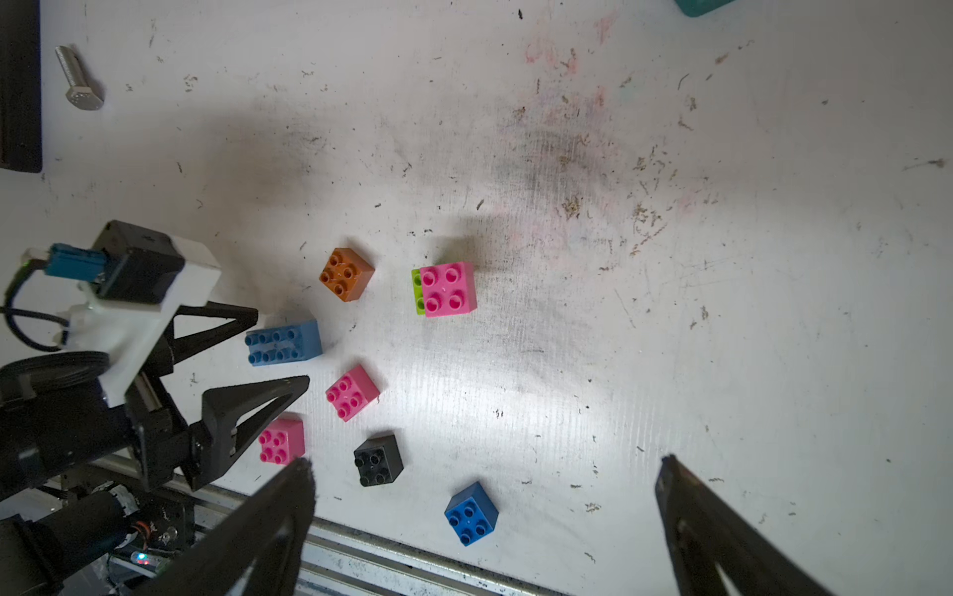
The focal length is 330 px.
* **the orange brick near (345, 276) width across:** 0.036 m
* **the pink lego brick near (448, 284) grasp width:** 0.035 m
